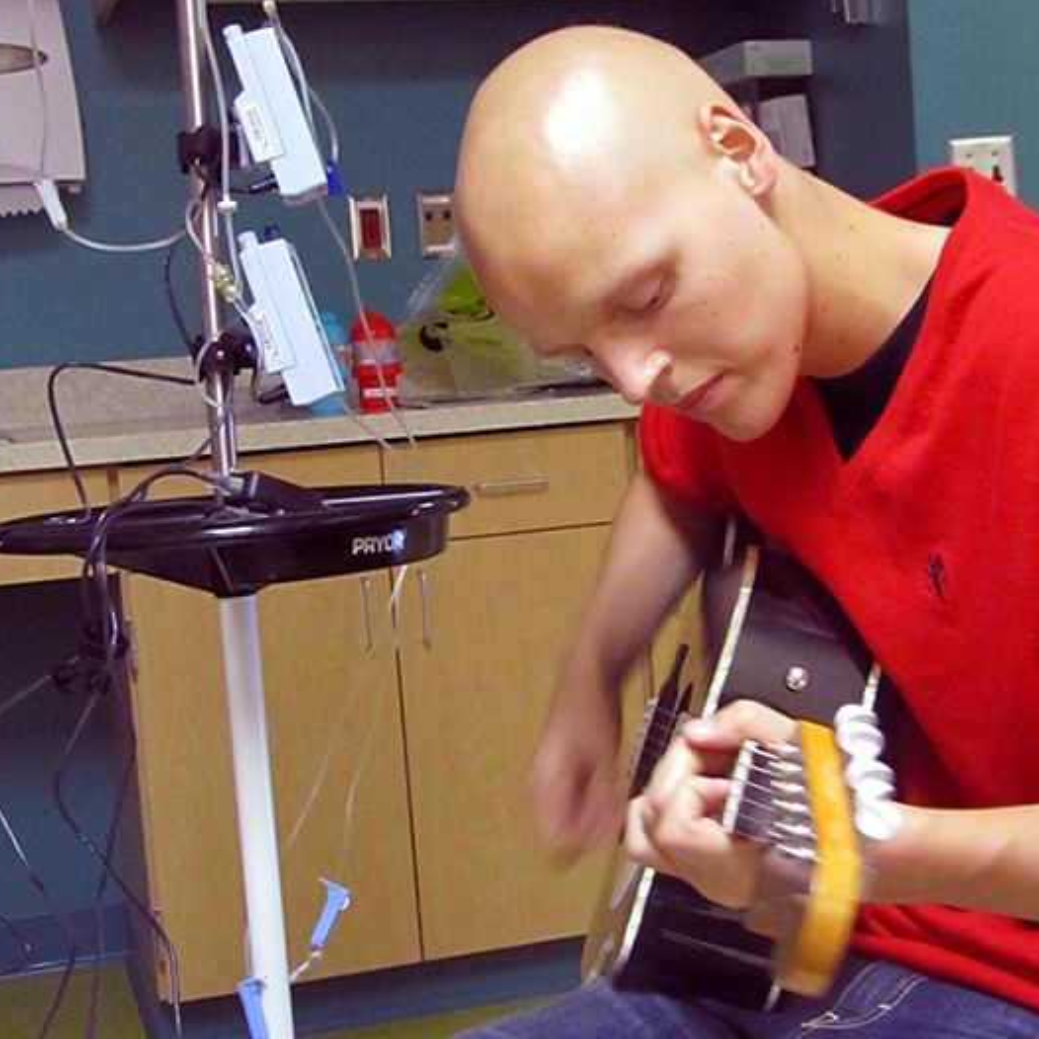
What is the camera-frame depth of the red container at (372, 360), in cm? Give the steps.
Edges: (367, 307), (377, 414)
Real span across the line of sight ≈ 17.2 cm
Span in pixels = √((377 − 367)² + (414 − 307)²) = 107 px
Focal length ≈ 1690 px
Depth = focal length × real span ÷ span in pixels = 1690 × 17.2 ÷ 107 = 271.7 cm
